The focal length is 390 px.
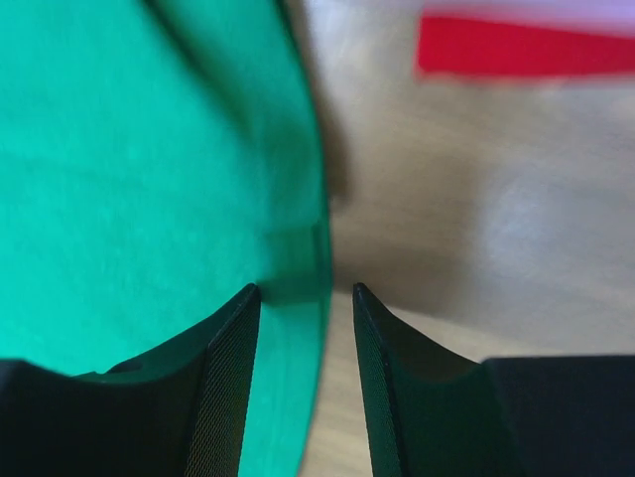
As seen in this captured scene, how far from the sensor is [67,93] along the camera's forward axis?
0.150 m

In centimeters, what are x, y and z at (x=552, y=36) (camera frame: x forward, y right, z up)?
(8.4, 5.1, 4.5)

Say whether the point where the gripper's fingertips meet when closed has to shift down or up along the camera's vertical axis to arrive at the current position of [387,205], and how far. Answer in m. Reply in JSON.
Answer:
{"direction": "up", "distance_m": 0.032}

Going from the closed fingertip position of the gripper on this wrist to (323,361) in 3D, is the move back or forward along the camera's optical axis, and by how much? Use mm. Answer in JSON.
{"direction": "forward", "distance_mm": 30}

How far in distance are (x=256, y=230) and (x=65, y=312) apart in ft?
0.486

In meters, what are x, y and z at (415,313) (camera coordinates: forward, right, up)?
(0.150, 0.037, -0.028)

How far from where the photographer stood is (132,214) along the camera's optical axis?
0.560ft

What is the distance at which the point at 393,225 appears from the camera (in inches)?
5.31

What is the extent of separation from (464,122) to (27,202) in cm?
20.1

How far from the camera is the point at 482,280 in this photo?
0.441 feet

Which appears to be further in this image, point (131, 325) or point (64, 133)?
point (131, 325)

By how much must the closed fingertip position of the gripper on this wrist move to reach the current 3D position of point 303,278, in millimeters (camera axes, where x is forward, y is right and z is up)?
(8, -1, 4)

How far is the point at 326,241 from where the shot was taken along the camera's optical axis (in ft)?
0.479

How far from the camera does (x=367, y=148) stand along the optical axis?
0.409 ft

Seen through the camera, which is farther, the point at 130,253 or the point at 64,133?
the point at 130,253

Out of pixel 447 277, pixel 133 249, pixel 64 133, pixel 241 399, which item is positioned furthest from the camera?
pixel 133 249

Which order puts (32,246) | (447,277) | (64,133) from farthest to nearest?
(32,246) > (64,133) > (447,277)

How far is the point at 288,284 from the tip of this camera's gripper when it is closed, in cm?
1.3

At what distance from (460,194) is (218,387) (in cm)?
8.9

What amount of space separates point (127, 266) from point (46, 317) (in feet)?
0.299

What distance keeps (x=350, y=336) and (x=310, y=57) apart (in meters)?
0.109

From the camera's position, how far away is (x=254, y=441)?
21.5 cm

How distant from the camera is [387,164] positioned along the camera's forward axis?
0.411ft

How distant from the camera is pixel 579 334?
0.132 metres

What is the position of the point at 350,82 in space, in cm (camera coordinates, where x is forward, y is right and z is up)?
(11.7, 0.9, 4.7)

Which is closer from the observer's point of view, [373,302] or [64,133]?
[373,302]

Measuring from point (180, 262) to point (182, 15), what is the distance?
99 millimetres
